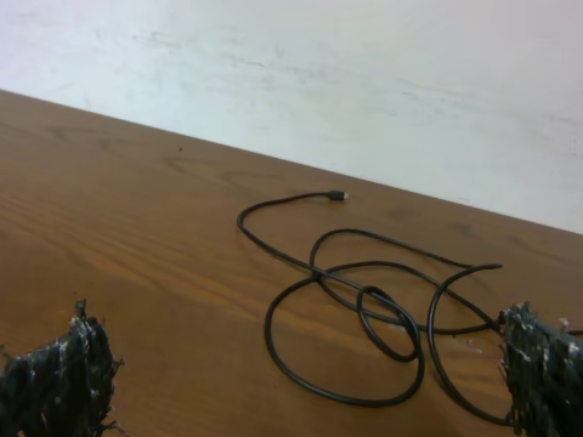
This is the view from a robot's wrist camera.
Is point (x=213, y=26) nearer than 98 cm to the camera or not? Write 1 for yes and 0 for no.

1

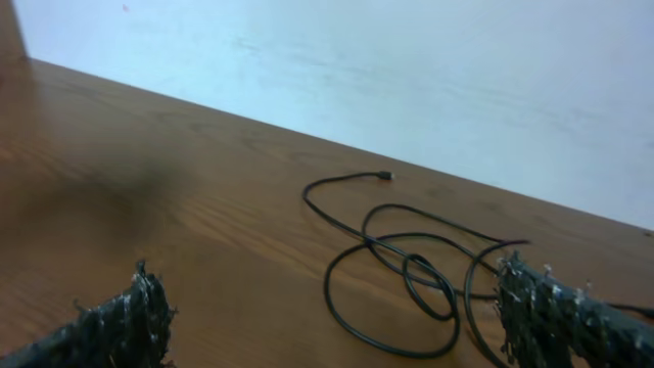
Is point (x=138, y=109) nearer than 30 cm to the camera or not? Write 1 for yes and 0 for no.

0

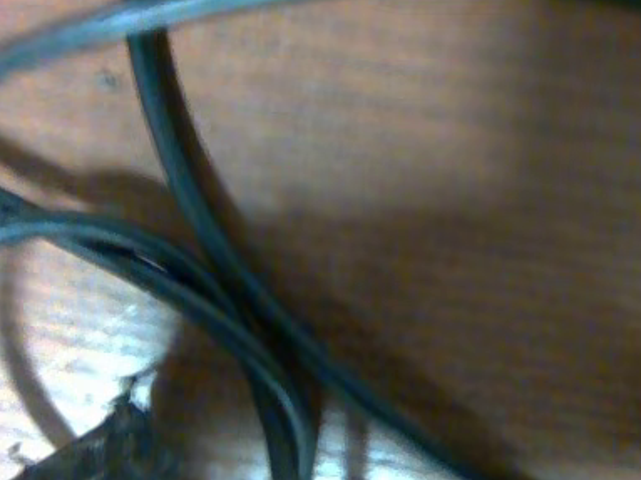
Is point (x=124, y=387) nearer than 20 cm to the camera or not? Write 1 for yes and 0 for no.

1

